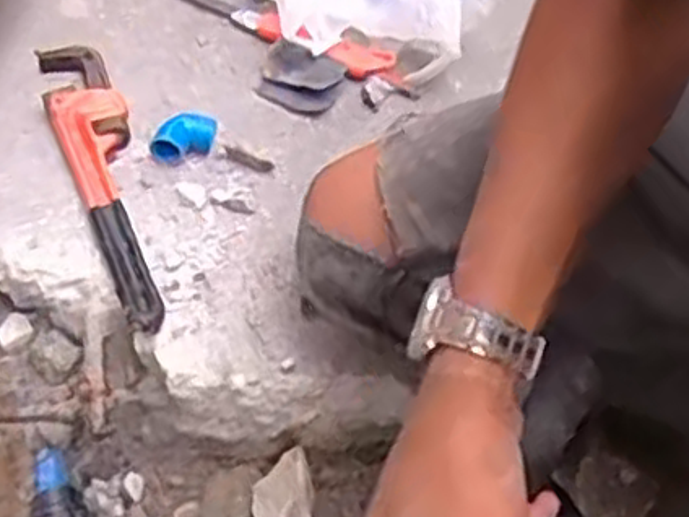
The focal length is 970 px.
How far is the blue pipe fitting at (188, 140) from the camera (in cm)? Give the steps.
Edge pixels: (149, 143), (218, 128)
Real size across the line of sight ≈ 5.4 cm
Size in the image = √((218 - 149)² + (143 - 128)²) = 71 px
Depth = focal length · real size / size in the image = 970 · 5.4 / 71 = 73.8 cm
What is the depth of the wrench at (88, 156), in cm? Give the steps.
Edge pixels: (52, 48), (161, 325)
Real size across the line of sight ≈ 21.5 cm
Size in the image = √((161 - 52)² + (325 - 48)²) = 298 px
Depth = focal length · real size / size in the image = 970 · 21.5 / 298 = 70.0 cm
